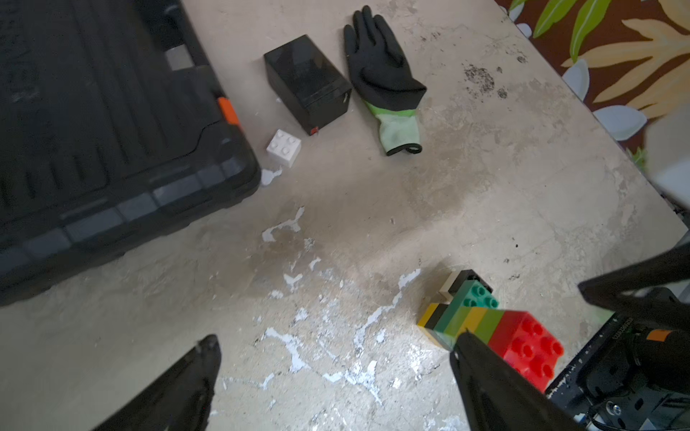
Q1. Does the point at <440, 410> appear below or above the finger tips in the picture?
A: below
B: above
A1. A

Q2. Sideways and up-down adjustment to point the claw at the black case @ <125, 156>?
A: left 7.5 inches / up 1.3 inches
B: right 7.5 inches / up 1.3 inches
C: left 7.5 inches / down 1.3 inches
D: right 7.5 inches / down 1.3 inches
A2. A

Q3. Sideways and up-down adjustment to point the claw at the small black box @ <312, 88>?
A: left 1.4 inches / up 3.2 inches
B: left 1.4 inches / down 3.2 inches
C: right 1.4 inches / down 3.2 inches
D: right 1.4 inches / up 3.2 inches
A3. A

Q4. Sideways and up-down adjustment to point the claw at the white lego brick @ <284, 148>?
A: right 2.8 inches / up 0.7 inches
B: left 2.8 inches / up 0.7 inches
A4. B

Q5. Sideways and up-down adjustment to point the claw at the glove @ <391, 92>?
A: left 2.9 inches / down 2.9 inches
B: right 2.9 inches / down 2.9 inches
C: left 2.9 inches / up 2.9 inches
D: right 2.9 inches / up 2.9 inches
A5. D

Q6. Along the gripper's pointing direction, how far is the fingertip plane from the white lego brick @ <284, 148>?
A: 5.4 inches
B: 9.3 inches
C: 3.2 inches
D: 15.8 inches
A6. B

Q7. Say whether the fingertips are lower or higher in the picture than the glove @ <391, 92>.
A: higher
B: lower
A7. B

